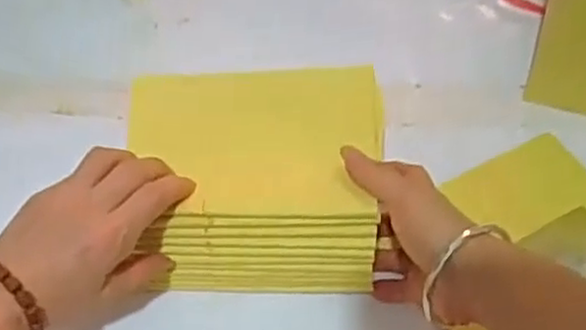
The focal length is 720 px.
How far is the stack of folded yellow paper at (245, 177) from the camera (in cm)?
46.7
